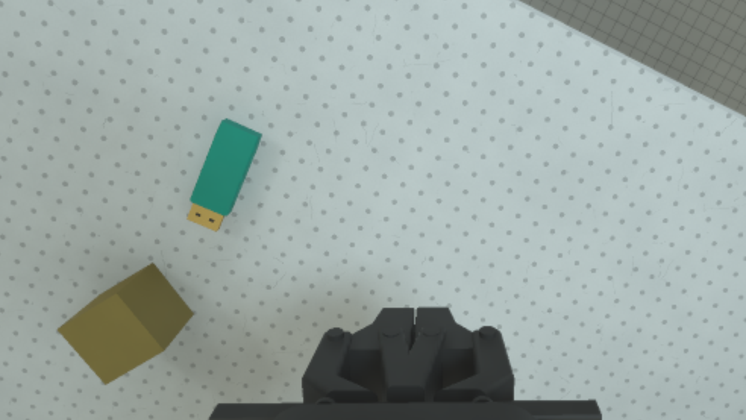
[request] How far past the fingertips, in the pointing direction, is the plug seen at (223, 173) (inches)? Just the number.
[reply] 3
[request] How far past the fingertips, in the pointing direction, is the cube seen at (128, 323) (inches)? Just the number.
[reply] 2
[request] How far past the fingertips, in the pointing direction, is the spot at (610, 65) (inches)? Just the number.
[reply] 4
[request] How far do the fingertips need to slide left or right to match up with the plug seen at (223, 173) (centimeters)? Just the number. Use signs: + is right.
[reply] -9
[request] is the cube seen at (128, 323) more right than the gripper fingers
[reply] Nope
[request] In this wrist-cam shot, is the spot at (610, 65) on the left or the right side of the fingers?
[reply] right
